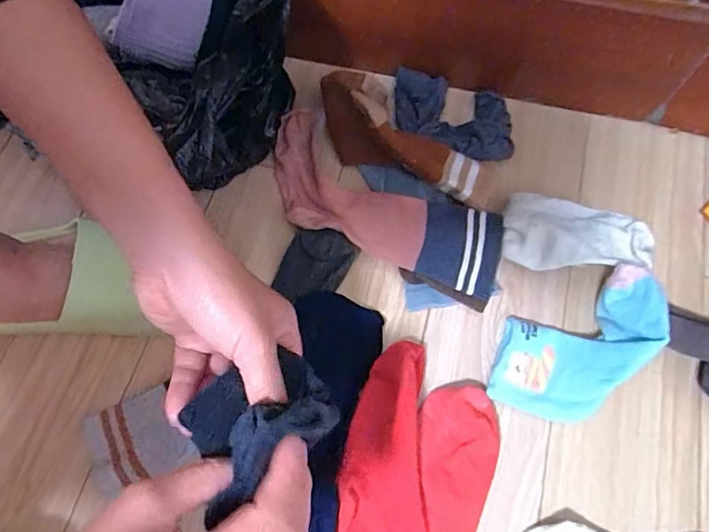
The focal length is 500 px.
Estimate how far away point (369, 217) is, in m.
0.477
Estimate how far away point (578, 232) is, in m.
0.456
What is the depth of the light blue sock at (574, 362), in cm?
42.7
